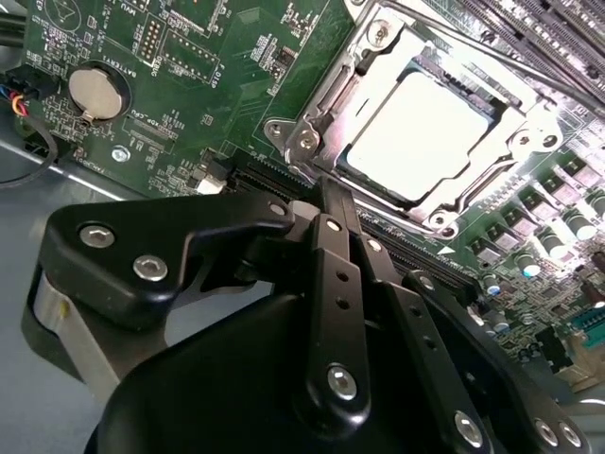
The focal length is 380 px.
Estimate how far the metal-framed socket at x=312, y=129 lies from the surface at x=139, y=229 in the physical scene. (in centimetres) Just the number. Answer: 8.5
How far does the metal-framed socket at x=312, y=129 lie from the point of view of this shot? (in centimetres) Just the number. Answer: 14.6
Compare the depth of the small square silvery-white cpu at x=422, y=136 and the surface at x=151, y=335; which is closer to the camera? Answer: surface at x=151, y=335
